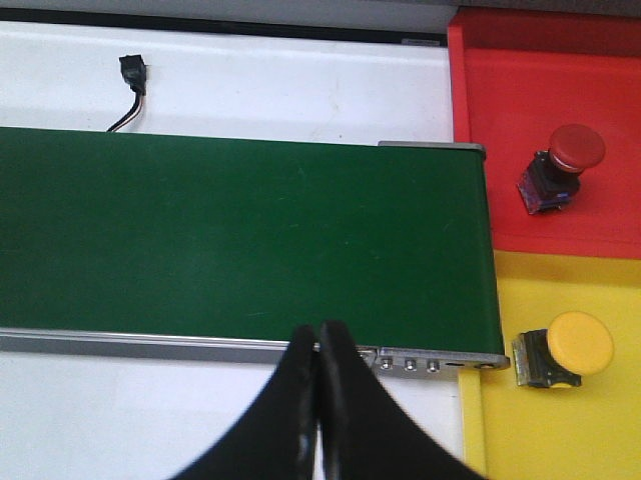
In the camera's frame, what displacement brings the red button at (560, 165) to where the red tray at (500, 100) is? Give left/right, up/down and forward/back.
0.2 cm left, 7.6 cm up and 11.2 cm forward.
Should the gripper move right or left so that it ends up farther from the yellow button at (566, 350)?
Left.
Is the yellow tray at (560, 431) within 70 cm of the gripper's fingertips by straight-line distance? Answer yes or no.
Yes.
